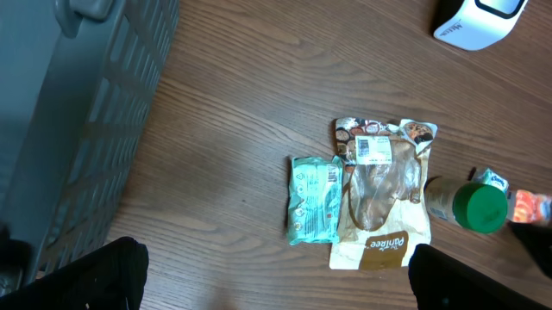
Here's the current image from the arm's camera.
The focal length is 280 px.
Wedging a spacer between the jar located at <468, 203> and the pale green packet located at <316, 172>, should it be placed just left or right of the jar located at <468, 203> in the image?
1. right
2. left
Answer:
2.
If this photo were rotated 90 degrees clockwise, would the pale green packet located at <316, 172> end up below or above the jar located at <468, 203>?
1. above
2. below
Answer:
1.
